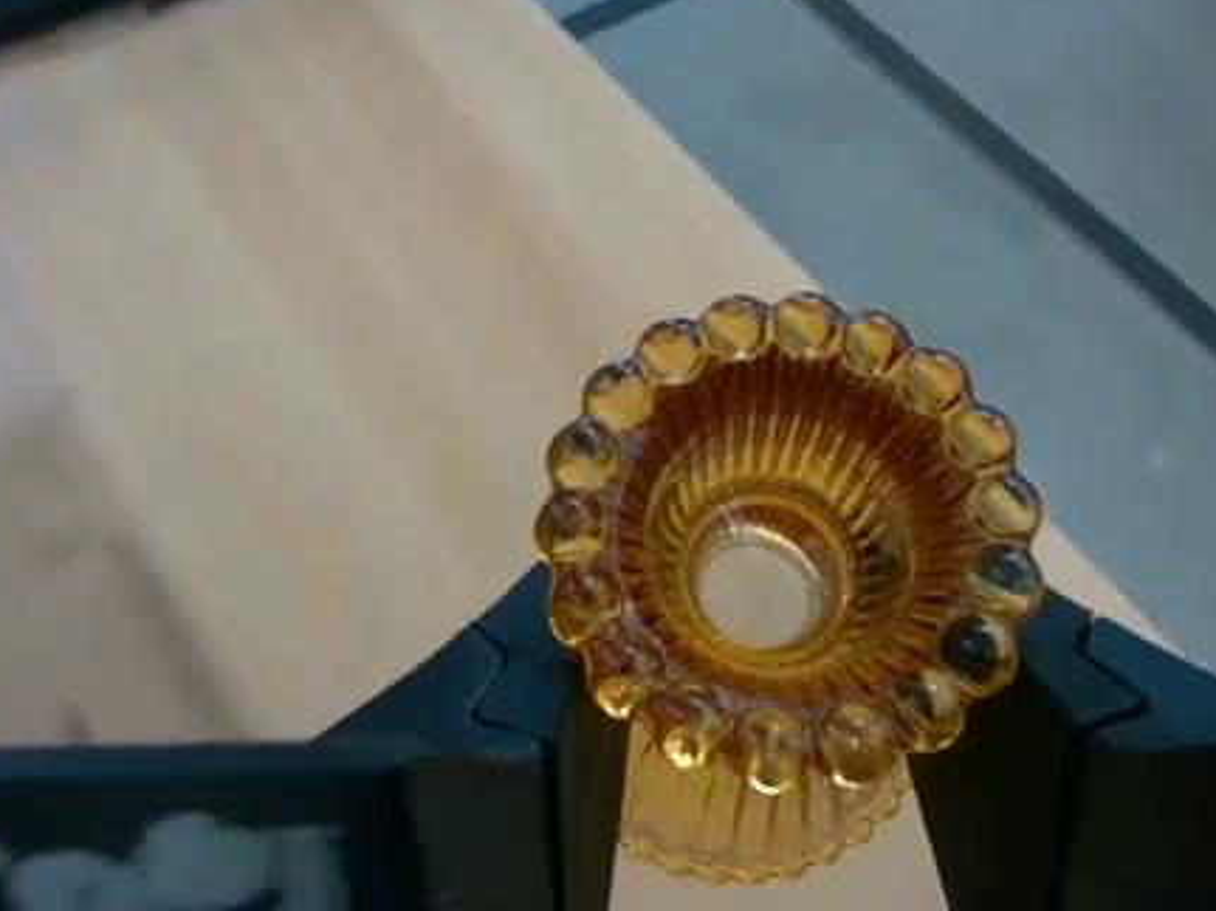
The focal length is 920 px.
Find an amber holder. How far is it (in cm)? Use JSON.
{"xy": [791, 517], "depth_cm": 9.5}
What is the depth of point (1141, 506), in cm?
136.7
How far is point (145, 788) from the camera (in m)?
0.033
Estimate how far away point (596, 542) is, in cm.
7.9
